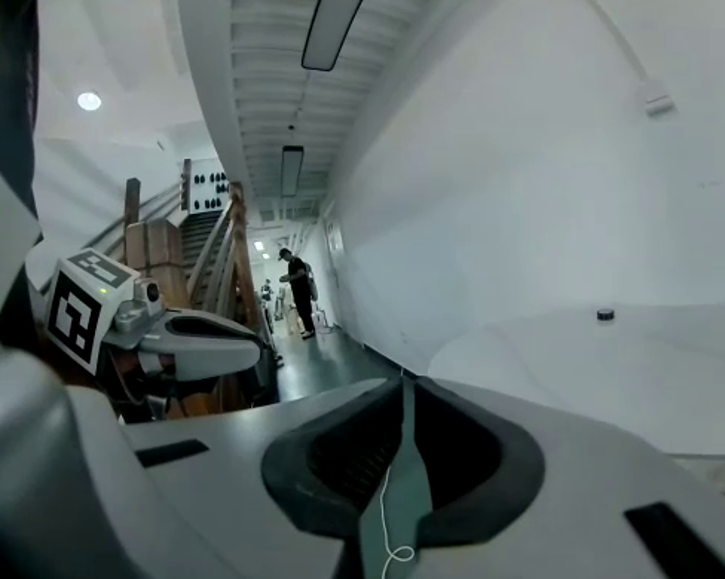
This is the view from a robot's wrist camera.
camera proximity the spot at pixel (446, 367) vs the spot at pixel (294, 346): the spot at pixel (446, 367)
farther target (the spot at pixel (416, 340), the spot at pixel (489, 235)): the spot at pixel (416, 340)
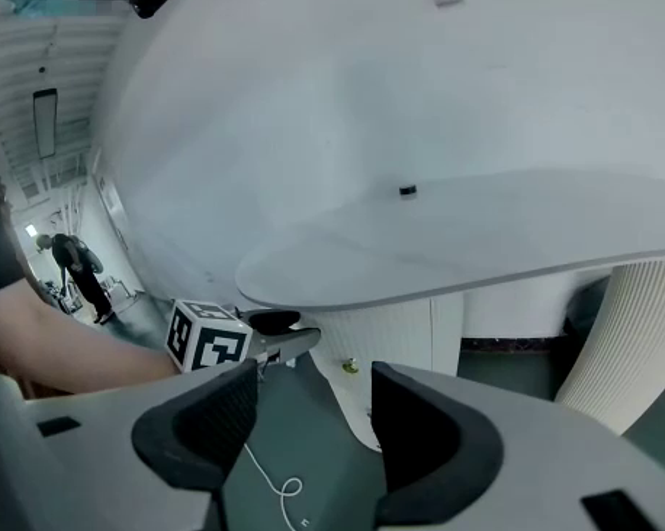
camera proximity the spot at pixel (368, 440) vs the spot at pixel (359, 58): the spot at pixel (359, 58)
farther target (the spot at pixel (185, 361), the spot at pixel (311, 347)): the spot at pixel (311, 347)
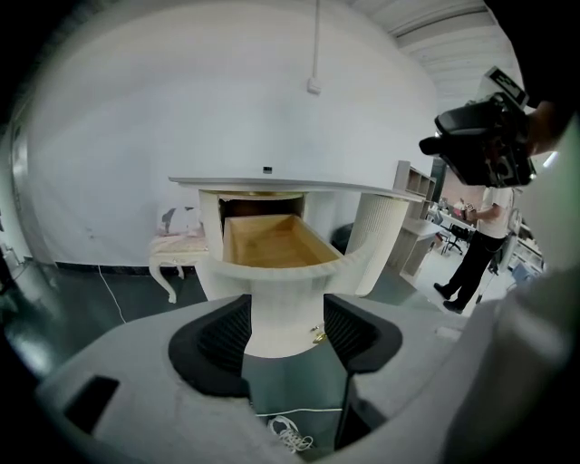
camera proximity the spot at pixel (192, 196) vs the spot at pixel (332, 304): the spot at pixel (332, 304)
farther target (the spot at pixel (324, 165), the spot at pixel (233, 147)): the spot at pixel (324, 165)
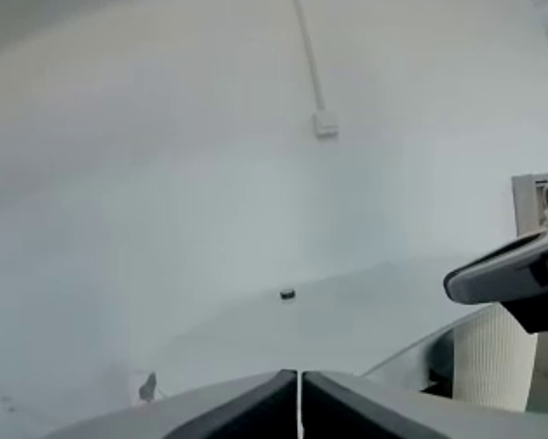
farther target (the spot at pixel (367, 260), the spot at pixel (444, 319)): the spot at pixel (367, 260)
